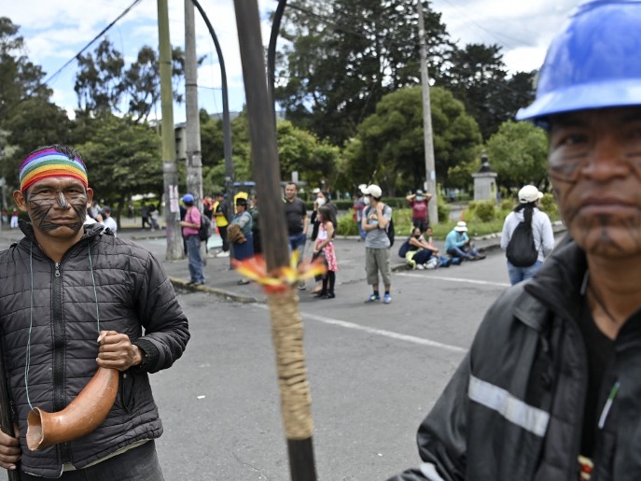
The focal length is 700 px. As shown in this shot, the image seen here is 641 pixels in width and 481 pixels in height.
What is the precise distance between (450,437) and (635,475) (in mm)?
423

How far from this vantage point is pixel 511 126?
40.8m

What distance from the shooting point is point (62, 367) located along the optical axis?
7.95 feet

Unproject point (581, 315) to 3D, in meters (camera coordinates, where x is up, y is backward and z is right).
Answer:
(-0.14, -1.32, 0.50)

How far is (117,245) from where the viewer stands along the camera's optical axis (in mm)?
2680

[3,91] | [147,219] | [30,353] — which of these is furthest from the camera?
[3,91]

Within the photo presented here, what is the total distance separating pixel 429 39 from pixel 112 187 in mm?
25108

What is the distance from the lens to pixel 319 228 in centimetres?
1191

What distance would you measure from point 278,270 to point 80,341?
1620 mm

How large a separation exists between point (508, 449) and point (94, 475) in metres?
1.65

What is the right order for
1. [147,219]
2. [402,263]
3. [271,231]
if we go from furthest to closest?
1. [147,219]
2. [402,263]
3. [271,231]

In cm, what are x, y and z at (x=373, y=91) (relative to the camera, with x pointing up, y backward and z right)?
(1059, -5004, 380)

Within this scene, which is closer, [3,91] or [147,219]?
[147,219]

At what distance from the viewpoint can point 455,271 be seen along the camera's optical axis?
1415 centimetres

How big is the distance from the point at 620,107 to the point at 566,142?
0.35 feet

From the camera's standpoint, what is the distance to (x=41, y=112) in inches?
1761

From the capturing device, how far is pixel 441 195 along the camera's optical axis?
3839cm

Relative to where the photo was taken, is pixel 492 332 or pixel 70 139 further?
pixel 70 139

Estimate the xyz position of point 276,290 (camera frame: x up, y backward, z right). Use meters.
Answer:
(-0.07, -1.06, -0.07)

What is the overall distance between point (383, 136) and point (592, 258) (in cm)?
3927

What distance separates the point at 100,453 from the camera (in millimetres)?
2393

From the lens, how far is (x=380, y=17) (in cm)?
5017

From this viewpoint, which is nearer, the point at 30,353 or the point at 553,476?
the point at 553,476
